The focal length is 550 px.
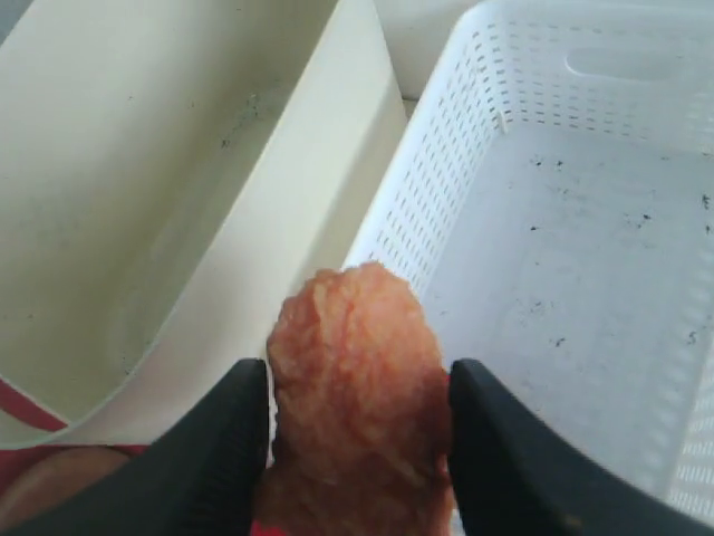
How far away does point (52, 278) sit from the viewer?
1.036 ft

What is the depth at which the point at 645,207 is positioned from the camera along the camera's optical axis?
273mm

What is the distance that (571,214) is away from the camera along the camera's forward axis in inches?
11.19

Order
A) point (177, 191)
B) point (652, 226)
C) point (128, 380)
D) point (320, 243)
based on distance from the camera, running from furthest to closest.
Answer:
point (177, 191) > point (652, 226) > point (320, 243) > point (128, 380)

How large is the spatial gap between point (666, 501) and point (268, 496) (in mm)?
220

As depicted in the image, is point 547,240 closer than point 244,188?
No

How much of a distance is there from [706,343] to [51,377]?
31.5 centimetres

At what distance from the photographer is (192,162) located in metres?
0.380

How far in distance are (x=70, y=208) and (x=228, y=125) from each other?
123 mm

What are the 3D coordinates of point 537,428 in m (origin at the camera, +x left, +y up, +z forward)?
(-0.028, -0.028, 0.084)

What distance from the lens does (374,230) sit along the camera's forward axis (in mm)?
223

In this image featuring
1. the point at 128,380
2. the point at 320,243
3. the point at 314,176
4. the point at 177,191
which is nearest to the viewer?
the point at 128,380

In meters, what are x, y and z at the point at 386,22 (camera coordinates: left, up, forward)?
(-0.017, 0.120, 0.297)

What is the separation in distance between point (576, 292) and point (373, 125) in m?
0.127

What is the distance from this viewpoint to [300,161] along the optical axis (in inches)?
8.24

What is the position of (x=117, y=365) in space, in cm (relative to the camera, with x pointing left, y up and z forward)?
(14.5, -7.3, 34.0)

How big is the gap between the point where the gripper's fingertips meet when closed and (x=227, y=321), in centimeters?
9.0

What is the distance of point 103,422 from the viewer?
0.565 feet

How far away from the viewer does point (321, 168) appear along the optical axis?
22.8 cm

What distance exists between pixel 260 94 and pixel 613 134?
0.763 ft

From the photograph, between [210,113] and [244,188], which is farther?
[210,113]

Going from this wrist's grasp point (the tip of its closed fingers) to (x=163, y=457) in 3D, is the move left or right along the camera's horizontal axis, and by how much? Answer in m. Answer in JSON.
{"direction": "left", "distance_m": 0.028}

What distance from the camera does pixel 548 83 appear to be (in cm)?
27.1

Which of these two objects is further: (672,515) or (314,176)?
(314,176)

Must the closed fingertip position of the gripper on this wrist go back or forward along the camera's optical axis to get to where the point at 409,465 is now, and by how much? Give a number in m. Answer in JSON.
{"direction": "back", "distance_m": 0.043}

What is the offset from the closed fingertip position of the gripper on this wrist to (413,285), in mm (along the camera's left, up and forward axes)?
(-27, 15, 150)

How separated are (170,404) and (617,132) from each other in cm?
24.5
